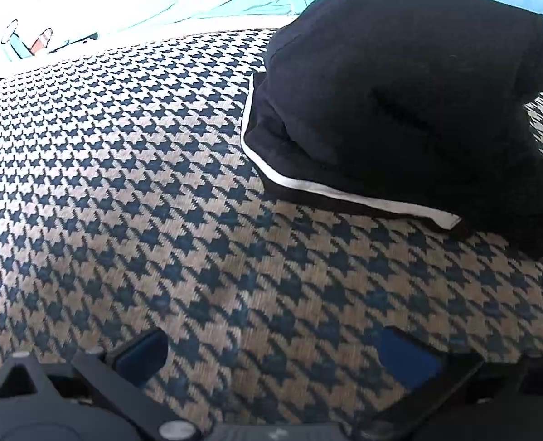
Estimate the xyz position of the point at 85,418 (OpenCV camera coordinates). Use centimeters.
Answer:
(-4.0, 4.1, 5.5)

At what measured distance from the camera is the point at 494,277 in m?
0.186

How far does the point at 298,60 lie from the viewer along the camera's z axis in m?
0.210

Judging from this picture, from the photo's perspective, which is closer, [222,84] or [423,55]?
[423,55]

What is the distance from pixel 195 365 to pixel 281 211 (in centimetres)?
11.4

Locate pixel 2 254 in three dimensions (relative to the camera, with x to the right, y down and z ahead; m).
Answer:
(-0.233, 0.022, 0.224)

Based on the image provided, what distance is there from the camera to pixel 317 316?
7.17 inches

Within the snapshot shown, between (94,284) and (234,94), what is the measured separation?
0.729 feet

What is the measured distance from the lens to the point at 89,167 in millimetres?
277

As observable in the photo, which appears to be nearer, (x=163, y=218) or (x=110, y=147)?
(x=163, y=218)

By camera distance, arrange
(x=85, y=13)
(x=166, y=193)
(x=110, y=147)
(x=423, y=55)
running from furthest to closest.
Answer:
(x=85, y=13), (x=110, y=147), (x=166, y=193), (x=423, y=55)

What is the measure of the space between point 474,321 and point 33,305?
29.4 centimetres

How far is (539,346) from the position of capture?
0.152 meters

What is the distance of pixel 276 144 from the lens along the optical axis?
0.803 feet

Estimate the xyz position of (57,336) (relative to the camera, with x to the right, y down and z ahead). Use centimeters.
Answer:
(-14.1, 7.2, 17.9)

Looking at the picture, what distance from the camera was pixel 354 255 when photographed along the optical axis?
0.205m

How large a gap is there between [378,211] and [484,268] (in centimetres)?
8.4

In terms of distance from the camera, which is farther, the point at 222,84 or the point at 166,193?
the point at 222,84

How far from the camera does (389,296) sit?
0.610 ft

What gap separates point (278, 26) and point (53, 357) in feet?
1.542

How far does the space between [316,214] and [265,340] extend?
9.2 centimetres

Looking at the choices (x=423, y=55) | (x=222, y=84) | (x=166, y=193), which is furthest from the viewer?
(x=222, y=84)

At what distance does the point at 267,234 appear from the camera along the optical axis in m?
0.219
